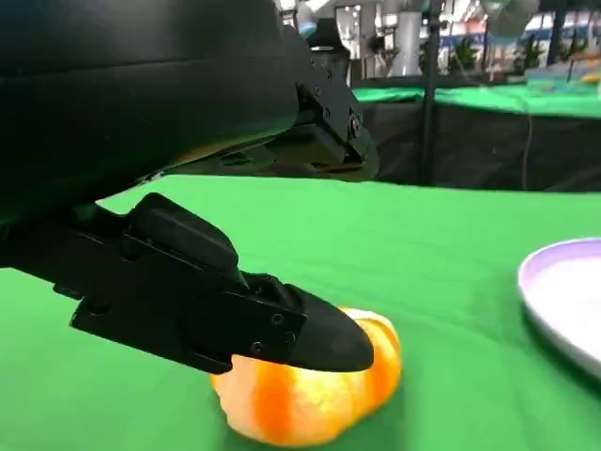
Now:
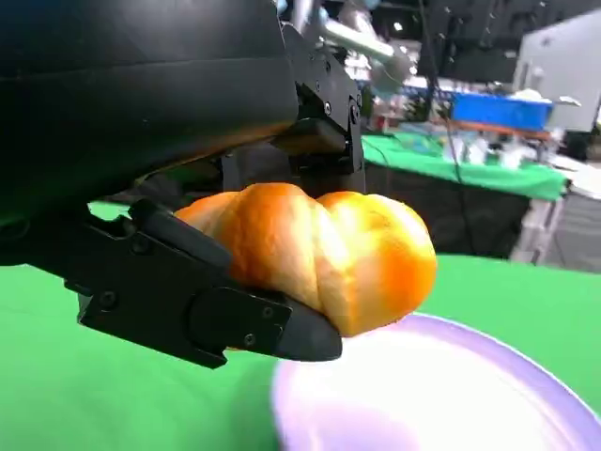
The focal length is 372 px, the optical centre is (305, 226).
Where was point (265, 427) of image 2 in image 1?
[515, 333]
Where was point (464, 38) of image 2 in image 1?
out of view
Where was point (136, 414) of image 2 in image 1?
[395, 323]
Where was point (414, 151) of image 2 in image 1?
[557, 95]
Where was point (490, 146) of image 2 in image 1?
out of view
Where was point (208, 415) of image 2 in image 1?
[458, 324]
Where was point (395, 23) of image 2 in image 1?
out of view
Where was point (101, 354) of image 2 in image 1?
[340, 282]
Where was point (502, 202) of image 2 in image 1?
out of view
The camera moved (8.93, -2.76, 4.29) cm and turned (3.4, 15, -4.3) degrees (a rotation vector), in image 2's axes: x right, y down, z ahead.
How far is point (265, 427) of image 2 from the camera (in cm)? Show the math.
Same point in image 1: (515, 333)
Lens distortion: small
Corrected for the turn = (515, 333) rotated by (-3.4, -15, 4.3) degrees = (395, 356)
Shift in x = 395 - 265 = 130 px
Pixels from centre = 395 - 305 = 90 px
Depth = (focal length * move right - pixels from centre * move ahead) / shift = (372 * 8.93 - 90 * 4.29) / 130 = (3321.96 - 386.1) / 130 = 2935.86 / 130 = 22.6 cm
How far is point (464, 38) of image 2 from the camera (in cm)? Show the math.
Same point in image 1: out of view, so can't triangulate
Depth by eye ~ 253.7 cm
